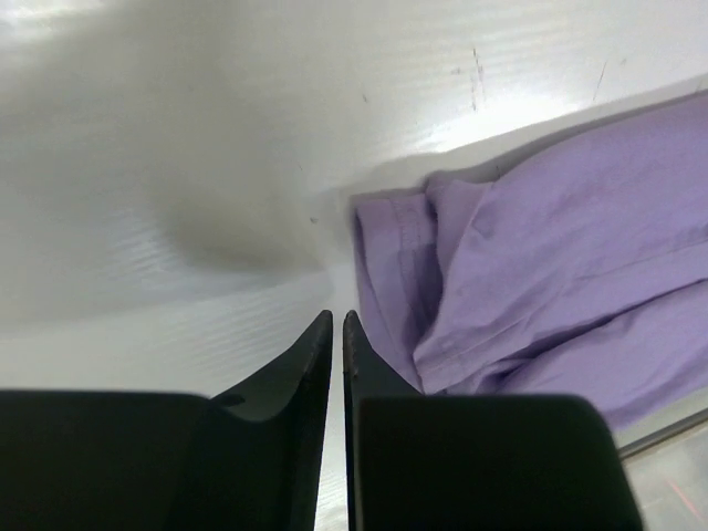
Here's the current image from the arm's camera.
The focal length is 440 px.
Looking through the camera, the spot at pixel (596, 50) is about 0.15 m away.
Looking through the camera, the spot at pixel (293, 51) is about 0.12 m away.
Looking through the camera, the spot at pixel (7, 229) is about 0.12 m away.
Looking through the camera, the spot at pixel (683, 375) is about 0.31 m away.
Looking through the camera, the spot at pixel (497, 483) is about 0.03 m away.
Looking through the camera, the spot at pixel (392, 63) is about 0.13 m away.
